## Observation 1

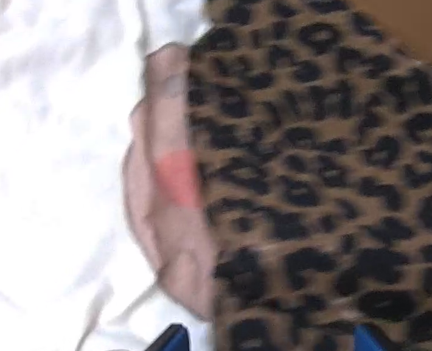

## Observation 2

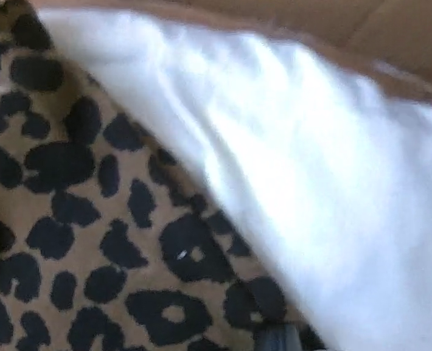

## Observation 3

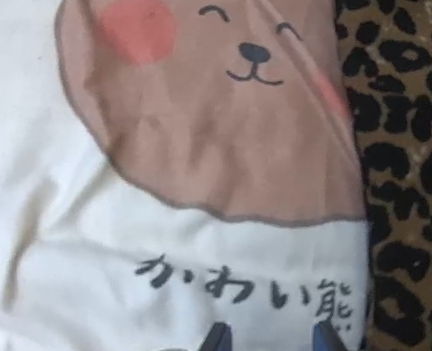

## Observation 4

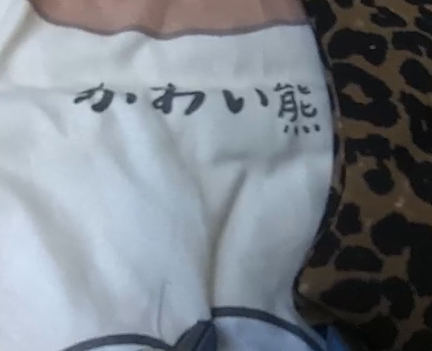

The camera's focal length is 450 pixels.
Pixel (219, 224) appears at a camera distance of eighteen centimetres.
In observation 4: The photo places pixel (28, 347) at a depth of fifteen centimetres.
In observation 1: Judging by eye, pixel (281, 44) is thirty-two centimetres from the camera.
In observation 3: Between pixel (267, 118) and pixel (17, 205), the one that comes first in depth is pixel (17, 205).
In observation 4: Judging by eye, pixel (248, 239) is eighteen centimetres from the camera.
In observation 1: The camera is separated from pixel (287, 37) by thirty-two centimetres.
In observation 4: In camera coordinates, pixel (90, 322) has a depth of sixteen centimetres.
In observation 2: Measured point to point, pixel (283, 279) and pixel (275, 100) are six centimetres apart.
